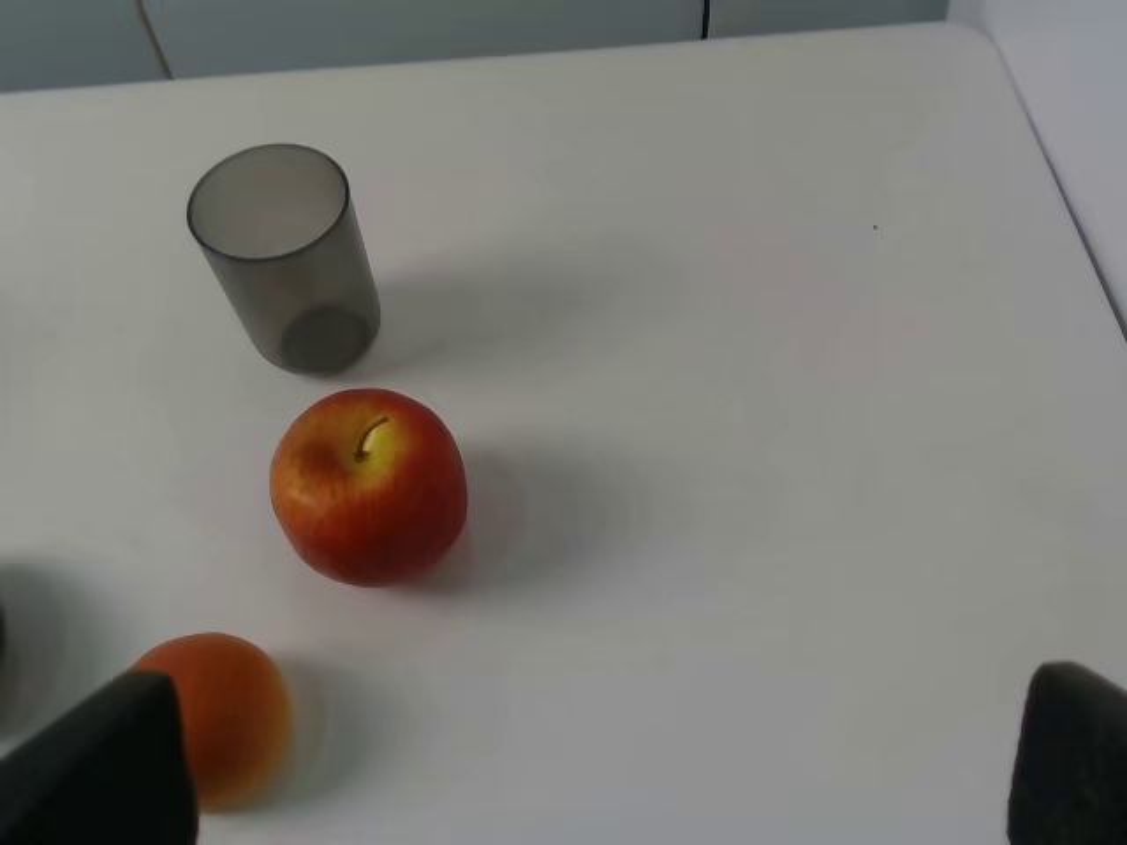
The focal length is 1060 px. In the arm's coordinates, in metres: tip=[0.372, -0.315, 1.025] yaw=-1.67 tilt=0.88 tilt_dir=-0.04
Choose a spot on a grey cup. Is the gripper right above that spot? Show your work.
Grey cup: pixel (284, 256)
Where the gripper would land: below the picture
Gap right in the picture ≈ -0.131 m
Gap up in the picture ≈ 0.239 m
Picture right, in the arm's axes = (cos(yaw), sin(yaw)) = (cos(-1.67), sin(-1.67)) = (-0.099, -0.995)
Picture up, in the arm's axes = (-sin(yaw), cos(yaw)) = (0.995, -0.099)
Move = gap right · picture right + gap up · picture up = -0.131 · (-0.099, -0.995) + 0.239 · (0.995, -0.099) = (0.251, 0.107) m
Goal = tip + move = (0.372, -0.315) + (0.251, 0.107) = (0.623, -0.208) m
Length of the move = √(0.251² + 0.107²) = 0.273 m
Lined up (within 0.02 m)? 0.273 ≥ 0.02, so no
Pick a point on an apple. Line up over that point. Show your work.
Apple: pixel (367, 488)
Where the gripper would land: below the picture
Gap right in the picture ≈ -0.095 m
Gap up in the picture ≈ 0.142 m
Picture right, in the arm's axes = (cos(yaw), sin(yaw)) = (cos(-1.67), sin(-1.67)) = (-0.099, -0.995)
Picture up, in the arm's axes = (-sin(yaw), cos(yaw)) = (0.995, -0.099)
Move = gap right · picture right + gap up · picture up = -0.095 · (-0.099, -0.995) + 0.142 · (0.995, -0.099) = (0.151, 0.080) m
Goal = tip + move = (0.372, -0.315) + (0.151, 0.080) = (0.523, -0.235) m
Length of the move = √(0.151² + 0.080²) = 0.171 m
Lined up to begin with (within 0.02 m)? 0.171 ≥ 0.02, so no
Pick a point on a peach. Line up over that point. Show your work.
Peach: pixel (220, 713)
Where the gripper would land: below the picture
Gap right in the picture ≈ -0.145 m
Gap up in the picture ≈ 0.061 m
Picture right, in the arm's axes = (cos(yaw), sin(yaw)) = (cos(-1.67), sin(-1.67)) = (-0.099, -0.995)
Picture up, in the arm's axes = (-sin(yaw), cos(yaw)) = (0.995, -0.099)
Move = gap right · picture right + gap up · picture up = -0.145 · (-0.099, -0.995) + 0.061 · (0.995, -0.099) = (0.075, 0.138) m
Goal = tip + move = (0.372, -0.315) + (0.075, 0.138) = (0.447, -0.177) m
Length of the move = √(0.075² + 0.138²) = 0.157 m
Lined up to begin with (within 0.02 m)? 0.157 ≥ 0.02, so no
